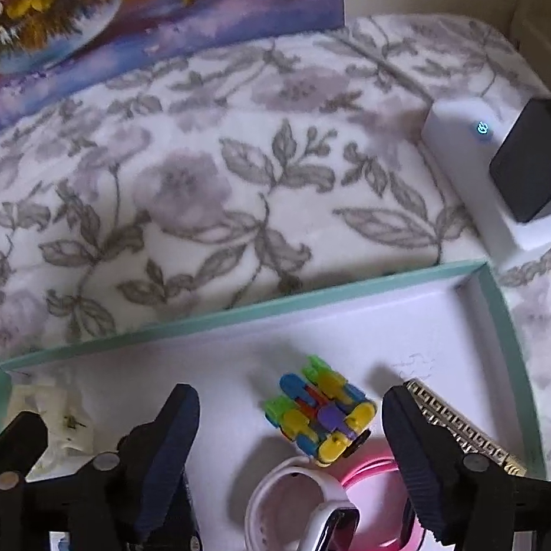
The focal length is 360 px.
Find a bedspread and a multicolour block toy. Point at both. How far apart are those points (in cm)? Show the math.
Bedspread: pixel (266, 168), depth ≈ 22.6 cm
Multicolour block toy: pixel (321, 413), depth ≈ 14.0 cm
Difference in the image plane ≈ 13.3 cm
Depth difference = 22.6 - 14.0 = 8.6 cm
Straight-line distance = sqrt(difference in the image plane^2 + depth difference^2) = sqrt(13.3^2 + 8.6^2) = 15.8 cm
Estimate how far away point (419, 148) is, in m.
0.222
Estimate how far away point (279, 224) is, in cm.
21.2
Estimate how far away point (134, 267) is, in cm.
21.1
